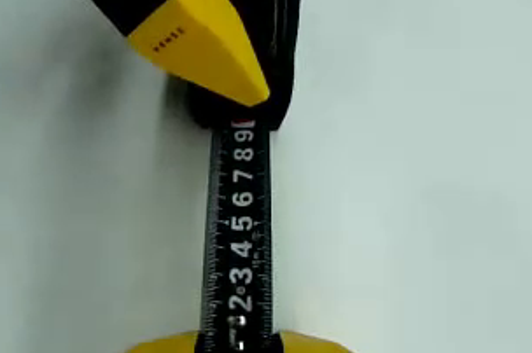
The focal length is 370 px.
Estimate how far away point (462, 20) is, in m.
0.211
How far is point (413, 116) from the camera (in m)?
0.173
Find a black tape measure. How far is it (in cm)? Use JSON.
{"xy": [238, 331], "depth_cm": 11.4}
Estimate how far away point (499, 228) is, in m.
0.143
